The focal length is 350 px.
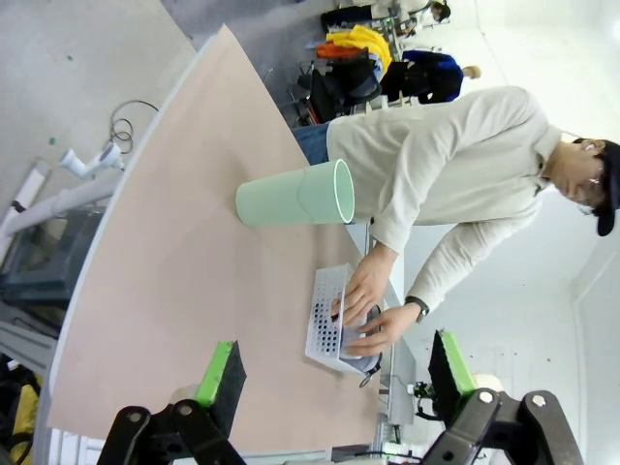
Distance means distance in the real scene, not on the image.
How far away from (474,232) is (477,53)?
464.0 cm

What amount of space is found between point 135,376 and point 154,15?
1.892m

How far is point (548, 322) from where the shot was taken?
2.868 meters

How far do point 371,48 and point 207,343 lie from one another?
2896 mm

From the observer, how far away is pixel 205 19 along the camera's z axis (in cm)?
182.1

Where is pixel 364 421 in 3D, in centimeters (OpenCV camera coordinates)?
(15.6, 56.2, 104.3)

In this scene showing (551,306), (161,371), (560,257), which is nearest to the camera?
(161,371)

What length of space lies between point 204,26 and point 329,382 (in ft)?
6.996

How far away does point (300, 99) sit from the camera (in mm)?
2797

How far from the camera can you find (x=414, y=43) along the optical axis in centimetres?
496.4

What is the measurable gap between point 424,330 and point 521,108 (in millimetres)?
3157

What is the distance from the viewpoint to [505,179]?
2.523 ft

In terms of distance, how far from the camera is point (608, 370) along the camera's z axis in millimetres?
2015

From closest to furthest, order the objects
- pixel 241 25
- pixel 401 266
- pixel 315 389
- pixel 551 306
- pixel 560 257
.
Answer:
1. pixel 315 389
2. pixel 401 266
3. pixel 241 25
4. pixel 560 257
5. pixel 551 306

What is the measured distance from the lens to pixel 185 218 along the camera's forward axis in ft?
1.318

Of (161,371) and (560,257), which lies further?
(560,257)

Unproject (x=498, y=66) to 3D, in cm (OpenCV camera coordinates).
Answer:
(244.6, -247.4, 382.7)

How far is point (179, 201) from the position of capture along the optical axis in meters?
0.395

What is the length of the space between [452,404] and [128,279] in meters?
0.319

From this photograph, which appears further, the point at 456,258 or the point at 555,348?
the point at 555,348

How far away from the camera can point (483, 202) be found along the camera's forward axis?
2.681 feet

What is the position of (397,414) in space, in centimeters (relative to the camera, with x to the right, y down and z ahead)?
(52.8, 107.6, 208.0)

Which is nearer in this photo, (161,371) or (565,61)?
(161,371)
